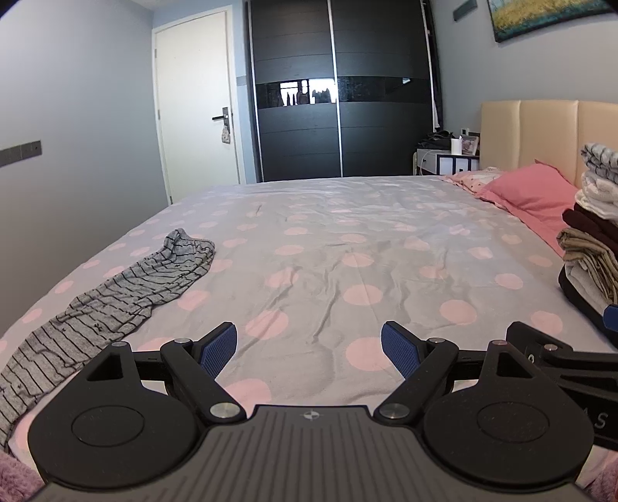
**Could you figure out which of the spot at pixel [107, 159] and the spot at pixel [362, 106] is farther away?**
spot at pixel [362, 106]

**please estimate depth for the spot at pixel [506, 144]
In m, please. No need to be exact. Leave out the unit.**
1.3

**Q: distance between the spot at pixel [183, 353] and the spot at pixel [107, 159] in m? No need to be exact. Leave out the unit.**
2.3

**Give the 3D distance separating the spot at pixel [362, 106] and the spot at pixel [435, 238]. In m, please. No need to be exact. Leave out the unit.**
2.0

